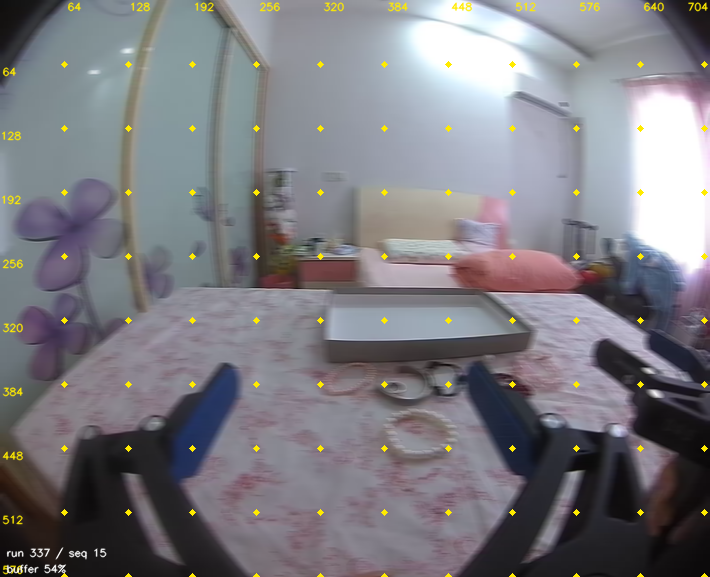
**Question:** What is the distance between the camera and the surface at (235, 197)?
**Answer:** 175.0 centimetres

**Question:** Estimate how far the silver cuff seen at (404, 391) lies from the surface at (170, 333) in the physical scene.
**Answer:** 39.1 centimetres

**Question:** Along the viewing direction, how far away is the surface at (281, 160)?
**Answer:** 218.7 centimetres

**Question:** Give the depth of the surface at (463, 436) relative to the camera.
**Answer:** 22.9 centimetres

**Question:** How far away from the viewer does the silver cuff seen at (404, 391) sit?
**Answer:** 30.3 centimetres

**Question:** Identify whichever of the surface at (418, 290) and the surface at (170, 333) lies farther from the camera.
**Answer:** the surface at (418, 290)

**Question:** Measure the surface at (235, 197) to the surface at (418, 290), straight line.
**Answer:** 168.9 centimetres

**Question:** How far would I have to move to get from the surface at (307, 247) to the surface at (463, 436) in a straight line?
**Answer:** 215.9 centimetres

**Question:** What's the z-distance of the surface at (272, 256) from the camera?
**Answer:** 234.4 centimetres

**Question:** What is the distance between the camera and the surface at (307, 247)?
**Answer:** 226.9 centimetres

